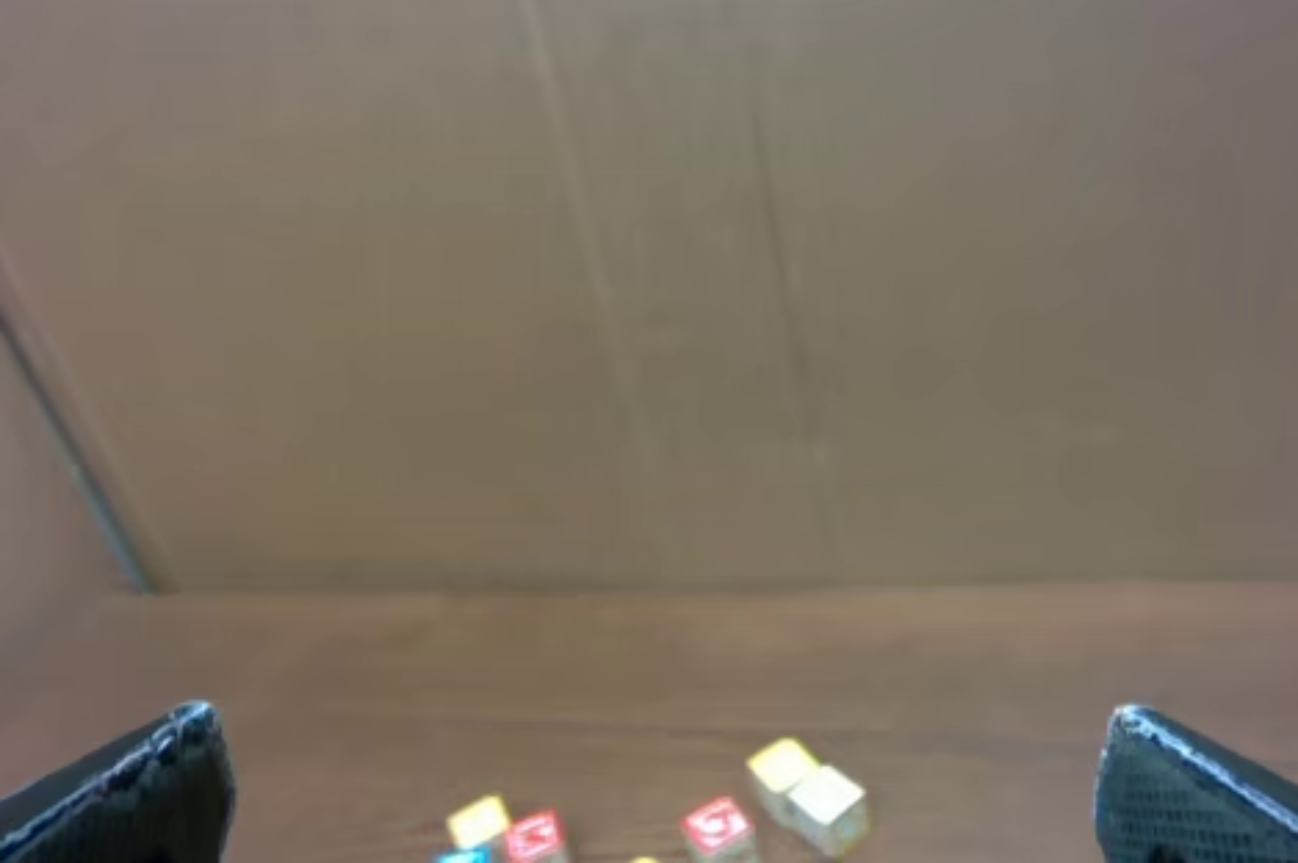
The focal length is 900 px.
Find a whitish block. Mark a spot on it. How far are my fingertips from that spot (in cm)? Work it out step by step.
Where the fingertips would meet: at (657, 757), depth ≈ 9.5 cm
Whitish block: at (828, 795), depth ≈ 49.1 cm
Ahead = object depth - fingertip depth = 49.1 - 9.5 = 39.6 cm
Right of the fingertips ≈ 9.3 cm
Down from the fingertips ≈ 16.7 cm
Total distance = √(ahead² + right² + down²) = √(39.6² + 9.3² + 16.7²) = 44.0 cm
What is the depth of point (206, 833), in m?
0.09
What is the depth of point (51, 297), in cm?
91.5
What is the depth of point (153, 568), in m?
1.07
